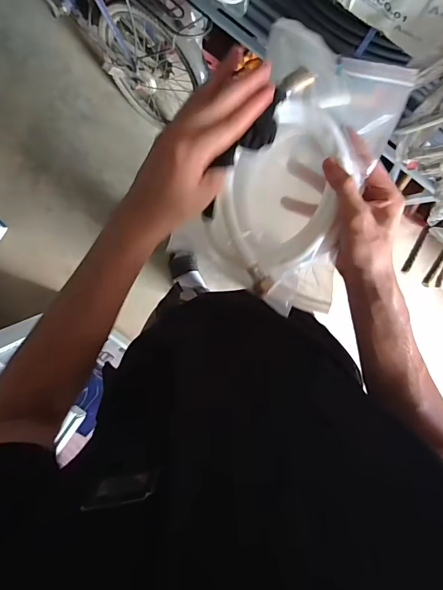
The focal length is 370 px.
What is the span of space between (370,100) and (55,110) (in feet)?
4.777

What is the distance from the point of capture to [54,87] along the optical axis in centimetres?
153.7

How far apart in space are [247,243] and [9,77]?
1.686m

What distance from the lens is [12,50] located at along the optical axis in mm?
1477

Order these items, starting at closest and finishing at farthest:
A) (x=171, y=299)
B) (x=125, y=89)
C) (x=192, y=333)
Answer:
(x=192, y=333) < (x=171, y=299) < (x=125, y=89)

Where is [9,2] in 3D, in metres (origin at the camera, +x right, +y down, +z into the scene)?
(-0.847, -1.177, 1.396)

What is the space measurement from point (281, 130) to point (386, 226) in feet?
0.478

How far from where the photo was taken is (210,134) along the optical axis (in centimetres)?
29.7

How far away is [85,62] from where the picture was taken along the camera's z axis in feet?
4.896

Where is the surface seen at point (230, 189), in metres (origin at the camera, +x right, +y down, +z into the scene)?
(0.010, -0.113, 0.374)

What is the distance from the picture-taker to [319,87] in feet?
1.097

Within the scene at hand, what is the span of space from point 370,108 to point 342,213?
0.116m

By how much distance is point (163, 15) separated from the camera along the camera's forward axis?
2.997ft

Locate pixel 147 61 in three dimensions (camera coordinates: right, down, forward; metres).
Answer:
(-0.245, -0.785, 1.152)

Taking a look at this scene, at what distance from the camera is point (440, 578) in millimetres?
383

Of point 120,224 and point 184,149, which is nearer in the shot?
point 184,149

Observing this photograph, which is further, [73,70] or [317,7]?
[73,70]

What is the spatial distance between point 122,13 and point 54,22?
55.8cm

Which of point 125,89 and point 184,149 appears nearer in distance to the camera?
point 184,149

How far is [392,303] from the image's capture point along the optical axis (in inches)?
14.72

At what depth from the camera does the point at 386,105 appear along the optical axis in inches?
13.17

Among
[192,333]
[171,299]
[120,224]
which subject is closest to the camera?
[120,224]

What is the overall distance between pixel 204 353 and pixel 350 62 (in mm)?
449
